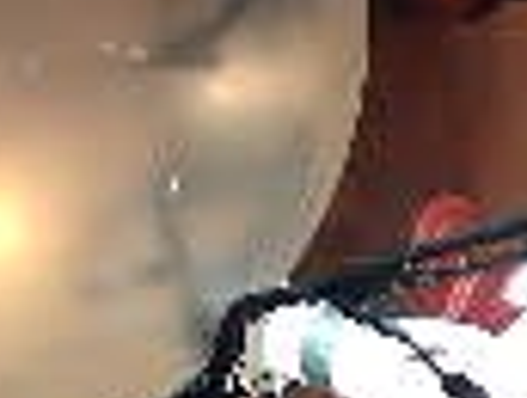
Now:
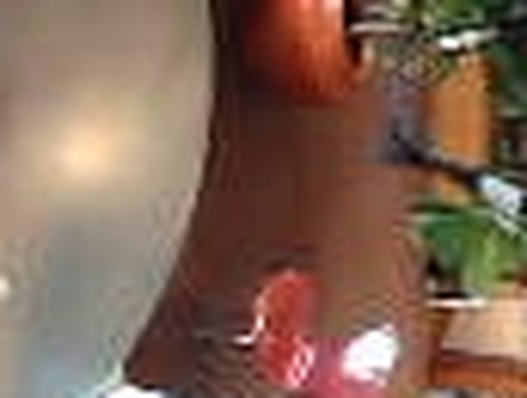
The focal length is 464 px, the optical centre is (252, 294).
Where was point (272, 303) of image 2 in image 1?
[433, 228]
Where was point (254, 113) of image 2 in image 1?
[405, 39]
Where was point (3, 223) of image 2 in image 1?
[165, 122]
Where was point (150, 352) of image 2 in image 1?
[311, 267]
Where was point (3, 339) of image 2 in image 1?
[170, 239]
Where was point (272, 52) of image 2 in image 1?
out of view
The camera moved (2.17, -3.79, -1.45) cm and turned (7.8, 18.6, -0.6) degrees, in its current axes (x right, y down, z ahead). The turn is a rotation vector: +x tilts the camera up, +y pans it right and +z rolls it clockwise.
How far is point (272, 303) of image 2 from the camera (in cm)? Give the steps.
Match in image 1: (433, 228)
Lens distortion: too large to triangulate
Depth ≈ 161.9 cm
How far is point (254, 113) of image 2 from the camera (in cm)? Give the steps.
Match in image 1: (405, 39)
Lens distortion: too large to triangulate
Depth ≈ 206.9 cm
